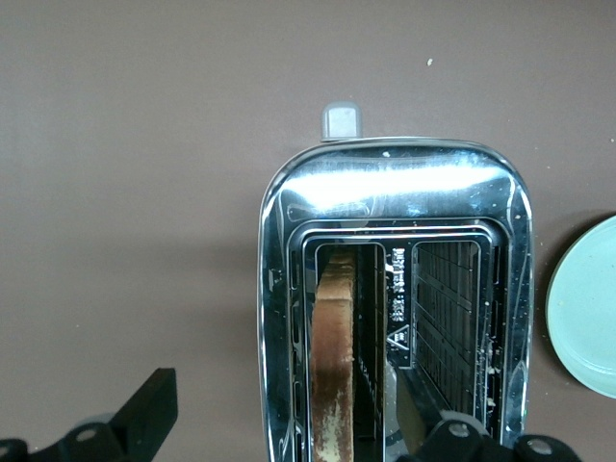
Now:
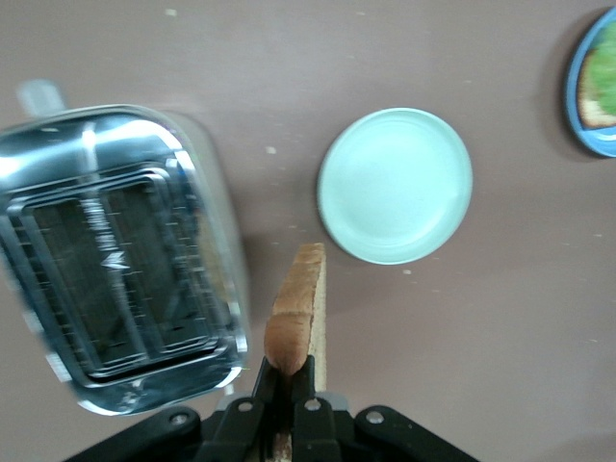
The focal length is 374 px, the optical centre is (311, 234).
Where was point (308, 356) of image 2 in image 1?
on the gripper
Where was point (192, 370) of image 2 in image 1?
out of view
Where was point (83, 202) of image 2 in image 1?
[386, 251]
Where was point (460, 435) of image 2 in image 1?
out of view
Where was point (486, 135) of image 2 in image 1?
out of view
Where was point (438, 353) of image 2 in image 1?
out of view
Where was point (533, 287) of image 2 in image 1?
out of view
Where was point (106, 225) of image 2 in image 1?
[403, 287]
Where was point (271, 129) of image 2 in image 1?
hidden
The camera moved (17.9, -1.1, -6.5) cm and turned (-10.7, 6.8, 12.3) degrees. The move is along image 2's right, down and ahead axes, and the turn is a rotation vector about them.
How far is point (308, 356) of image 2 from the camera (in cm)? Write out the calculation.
Same point in image 1: it moves with the camera, so can't triangulate
Estimated depth: about 15.6 cm
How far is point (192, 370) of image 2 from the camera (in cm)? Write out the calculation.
Same point in image 1: out of view, so can't triangulate
Estimated depth: about 31.7 cm
